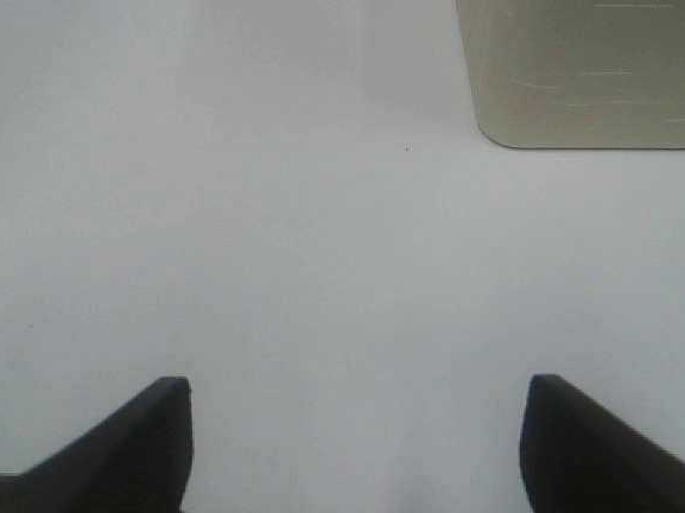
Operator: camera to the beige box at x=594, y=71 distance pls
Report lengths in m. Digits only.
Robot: 0.386
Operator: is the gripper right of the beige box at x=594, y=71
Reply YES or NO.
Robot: NO.
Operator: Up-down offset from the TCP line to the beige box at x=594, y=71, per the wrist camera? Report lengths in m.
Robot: 0.051 up
